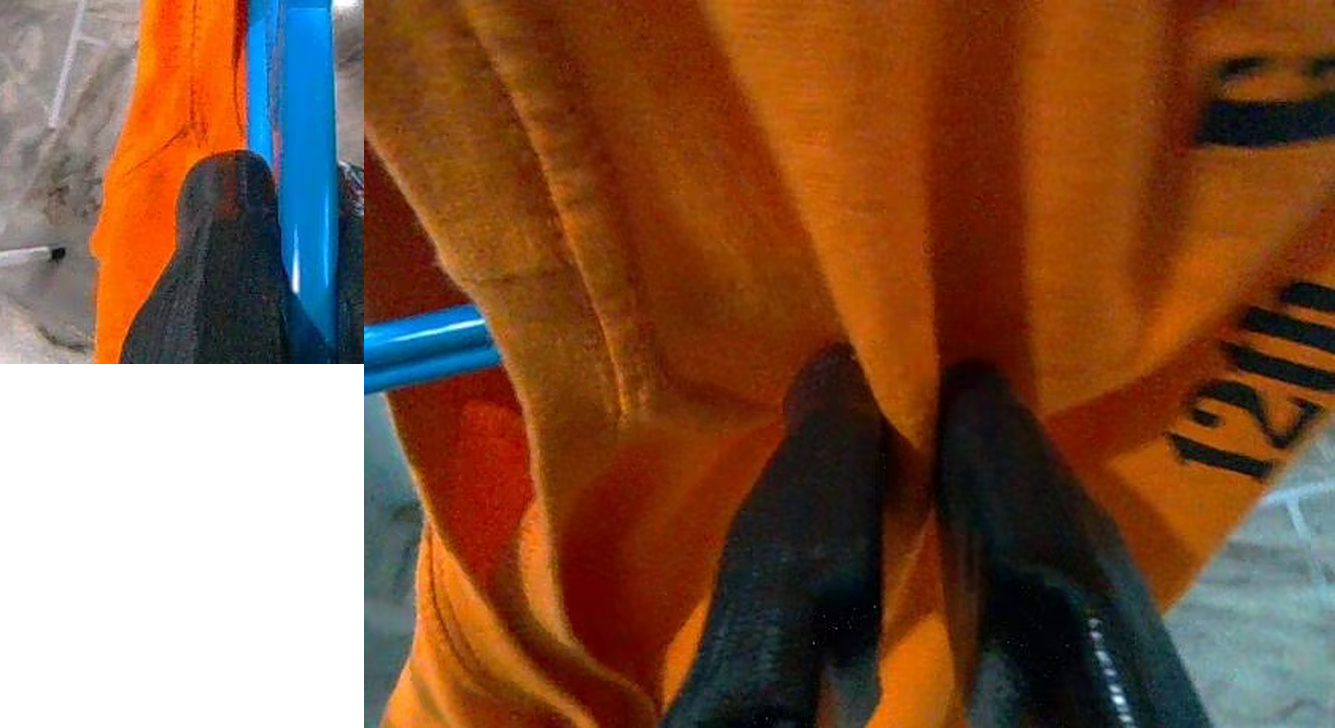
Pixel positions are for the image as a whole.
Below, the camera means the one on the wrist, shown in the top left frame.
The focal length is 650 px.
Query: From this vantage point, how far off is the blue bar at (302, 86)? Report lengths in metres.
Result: 0.072 m
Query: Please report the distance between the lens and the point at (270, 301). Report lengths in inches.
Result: 2.5 in
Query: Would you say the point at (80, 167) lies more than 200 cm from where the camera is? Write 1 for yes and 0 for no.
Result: 0
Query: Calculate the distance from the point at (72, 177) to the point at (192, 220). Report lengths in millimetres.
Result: 1131 mm
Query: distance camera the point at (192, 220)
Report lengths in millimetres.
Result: 80 mm
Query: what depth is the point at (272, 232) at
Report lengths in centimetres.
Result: 7.3 cm
